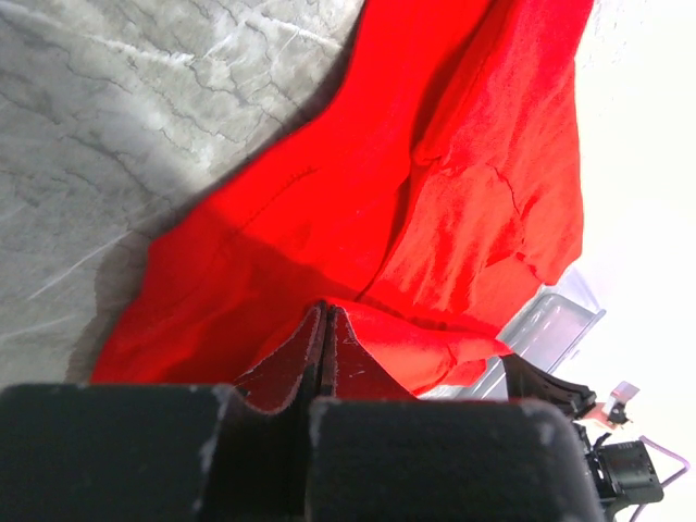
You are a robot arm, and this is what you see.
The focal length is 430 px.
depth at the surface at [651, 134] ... 0.408 m
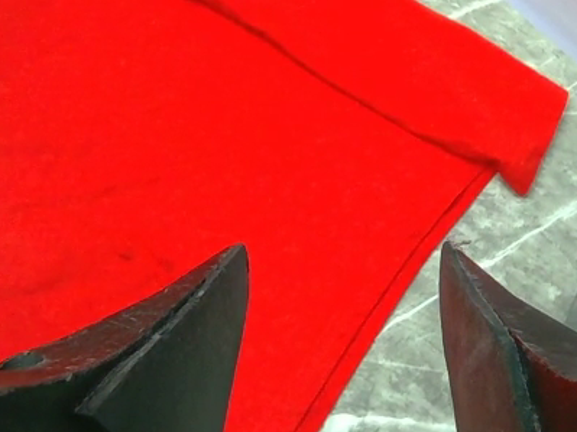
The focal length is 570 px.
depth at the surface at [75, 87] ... 0.353 m
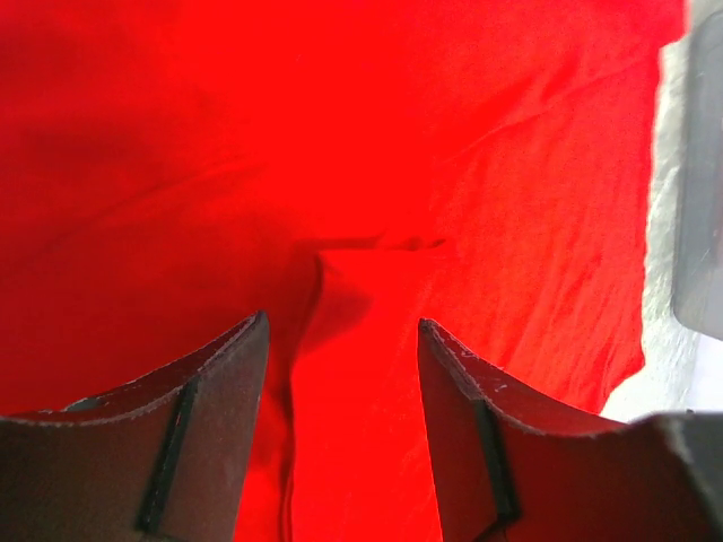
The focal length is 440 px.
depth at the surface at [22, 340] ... 0.117 m
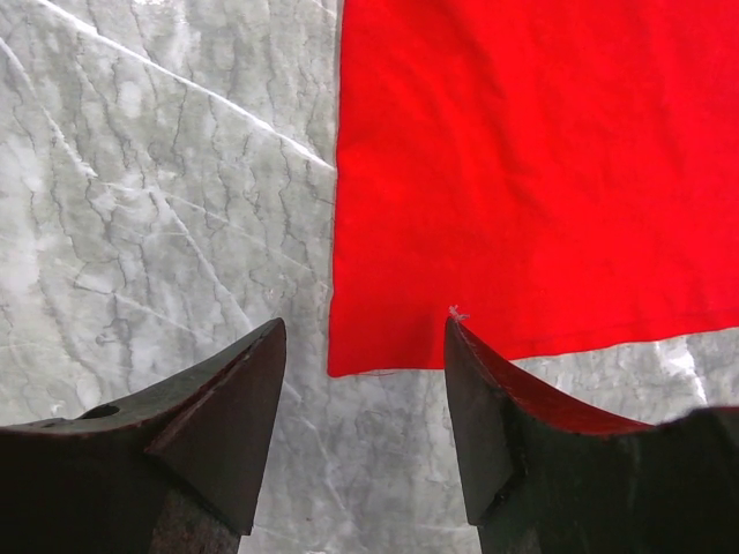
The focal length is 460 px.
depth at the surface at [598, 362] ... 0.195 m
